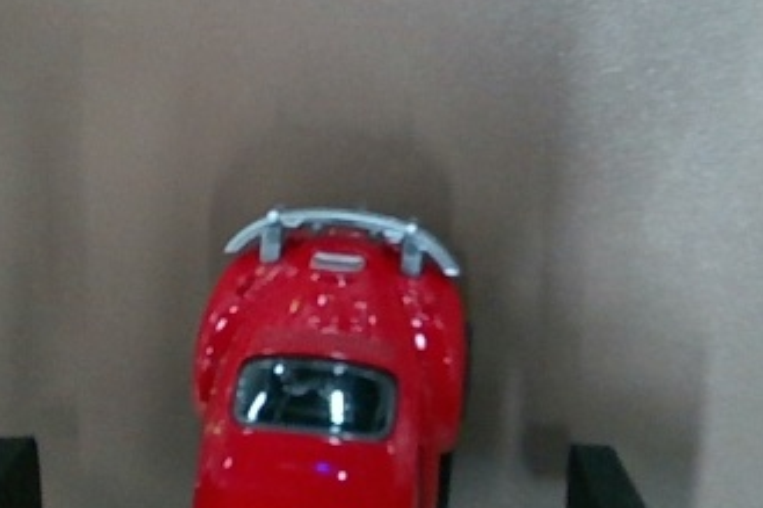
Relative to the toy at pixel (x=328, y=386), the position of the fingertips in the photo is lower.
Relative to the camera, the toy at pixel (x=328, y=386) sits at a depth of 12.7 centimetres.
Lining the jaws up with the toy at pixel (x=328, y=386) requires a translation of 0.4 centimetres to the right and 2.9 centimetres up.
